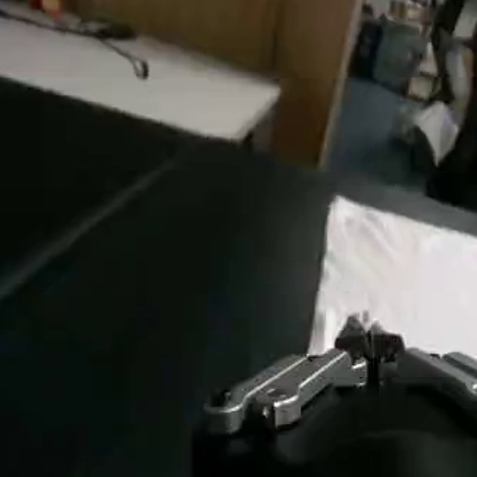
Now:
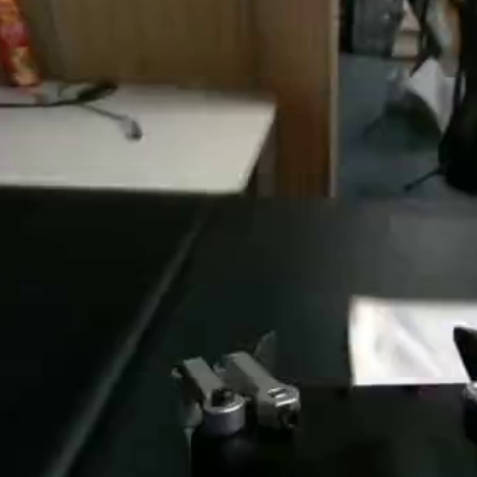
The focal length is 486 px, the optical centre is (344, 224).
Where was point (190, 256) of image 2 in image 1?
[168, 175]
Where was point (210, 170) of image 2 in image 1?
[207, 120]
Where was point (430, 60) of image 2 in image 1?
[441, 103]
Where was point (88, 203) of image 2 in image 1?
[85, 113]
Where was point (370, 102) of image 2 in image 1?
[375, 128]
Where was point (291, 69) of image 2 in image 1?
[306, 60]
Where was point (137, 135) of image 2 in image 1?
[144, 76]
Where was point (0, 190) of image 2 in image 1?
[3, 82]
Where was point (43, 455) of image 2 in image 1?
out of view
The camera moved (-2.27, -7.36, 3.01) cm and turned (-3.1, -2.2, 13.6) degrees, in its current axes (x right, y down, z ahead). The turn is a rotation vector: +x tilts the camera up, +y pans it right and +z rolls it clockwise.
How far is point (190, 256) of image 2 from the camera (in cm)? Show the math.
Match in image 1: (168, 175)
Lens distortion: small
With the camera's turn undone = (168, 175) rotated by (3.1, 2.2, -13.6) degrees = (178, 190)
Disparity in y = 190 - 256 = -66 px
Pixels from centre = 190 - 224 = -34 px
Depth = (focal length * move down - pixels from centre * move ahead) / disparity = (486 * (-7.36) - (-34) * 3.01) / (-66) = (-3576.96 - (-102.34)) / (-66) = -3474.62 / (-66) = 52.6 cm
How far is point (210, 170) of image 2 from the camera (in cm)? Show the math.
Match in image 1: (207, 120)
Lens distortion: small
With the camera's turn undone = (207, 120) rotated by (3.1, 2.2, -13.6) degrees = (202, 127)
Disparity in y = 127 - 170 = -43 px
Pixels from centre = 127 - 224 = -97 px
Depth = (focal length * move down - pixels from centre * move ahead) / disparity = (486 * (-7.36) - (-97) * 3.01) / (-43) = (-3576.96 - (-291.97)) / (-43) = -3284.99 / (-43) = 76.4 cm
